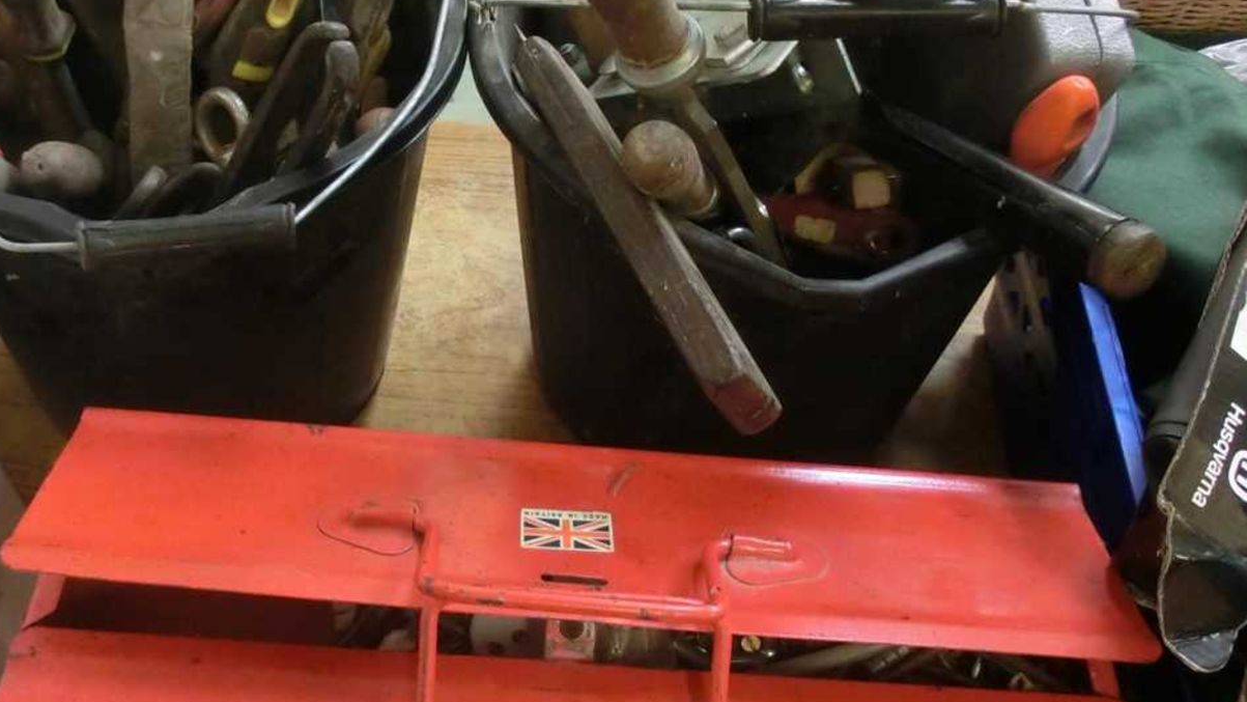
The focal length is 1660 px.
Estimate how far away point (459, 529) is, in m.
0.681
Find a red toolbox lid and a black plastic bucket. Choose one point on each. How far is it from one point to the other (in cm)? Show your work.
Red toolbox lid: at (576, 536), depth: about 68.2 cm
Black plastic bucket: at (204, 261), depth: about 70.7 cm
Offset across the image: about 19.5 cm
Depth offset = 70.7 - 68.2 = 2.5 cm
Total distance = sqrt(offset across the image^2 + depth offset^2) = sqrt(19.5^2 + 2.5^2) = 19.7 cm
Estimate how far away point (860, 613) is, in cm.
66.0
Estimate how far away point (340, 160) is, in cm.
71.6
